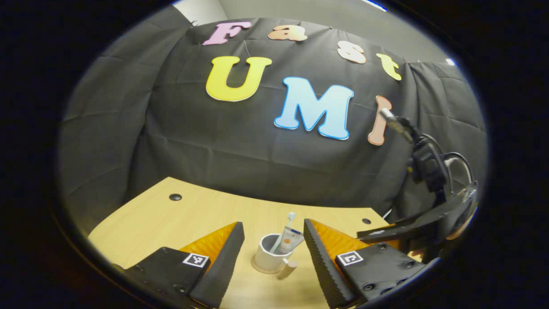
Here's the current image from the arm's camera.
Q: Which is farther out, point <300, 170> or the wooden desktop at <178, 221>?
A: point <300, 170>
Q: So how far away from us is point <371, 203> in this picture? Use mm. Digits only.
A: 756
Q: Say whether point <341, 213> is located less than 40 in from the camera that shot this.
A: Yes
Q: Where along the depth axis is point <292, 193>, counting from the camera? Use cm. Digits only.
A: 74.3
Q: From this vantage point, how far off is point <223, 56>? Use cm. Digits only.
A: 66.7
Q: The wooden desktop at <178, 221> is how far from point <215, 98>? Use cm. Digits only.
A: 69.8
